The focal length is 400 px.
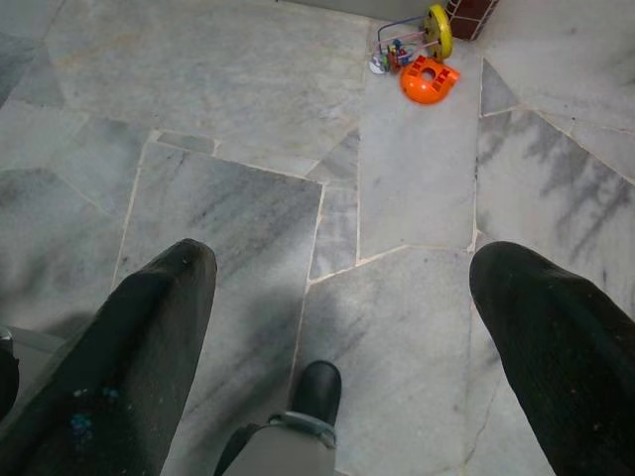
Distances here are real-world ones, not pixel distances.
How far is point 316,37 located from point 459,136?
1.041 ft

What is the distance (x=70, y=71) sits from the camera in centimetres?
74.2

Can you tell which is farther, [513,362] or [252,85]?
[252,85]

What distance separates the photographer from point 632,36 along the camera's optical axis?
0.724m

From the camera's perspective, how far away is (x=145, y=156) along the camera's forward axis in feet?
2.322

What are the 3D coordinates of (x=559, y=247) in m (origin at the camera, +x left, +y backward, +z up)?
(-0.406, -0.667, -0.022)

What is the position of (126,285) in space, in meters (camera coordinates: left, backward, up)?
(0.034, -0.073, -0.009)

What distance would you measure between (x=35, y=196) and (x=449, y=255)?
0.719 meters

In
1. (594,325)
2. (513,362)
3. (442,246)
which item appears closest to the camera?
(594,325)

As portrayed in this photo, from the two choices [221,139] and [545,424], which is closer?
[545,424]

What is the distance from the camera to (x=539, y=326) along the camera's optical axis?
73 mm

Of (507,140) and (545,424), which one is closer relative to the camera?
(545,424)

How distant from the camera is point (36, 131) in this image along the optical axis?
72.1 centimetres

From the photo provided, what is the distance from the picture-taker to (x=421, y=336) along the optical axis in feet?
2.102

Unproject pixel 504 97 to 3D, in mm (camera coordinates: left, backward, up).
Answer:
(-333, -706, 242)

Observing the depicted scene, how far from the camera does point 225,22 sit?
74.8 centimetres

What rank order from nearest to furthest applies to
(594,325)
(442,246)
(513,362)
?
(594,325) → (513,362) → (442,246)

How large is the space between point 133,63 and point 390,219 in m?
0.551

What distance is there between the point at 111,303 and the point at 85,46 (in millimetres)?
871

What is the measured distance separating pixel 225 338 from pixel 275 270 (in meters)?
0.135

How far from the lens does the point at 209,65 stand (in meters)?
0.735

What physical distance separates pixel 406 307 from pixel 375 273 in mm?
74

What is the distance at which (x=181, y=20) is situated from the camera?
2.469 ft
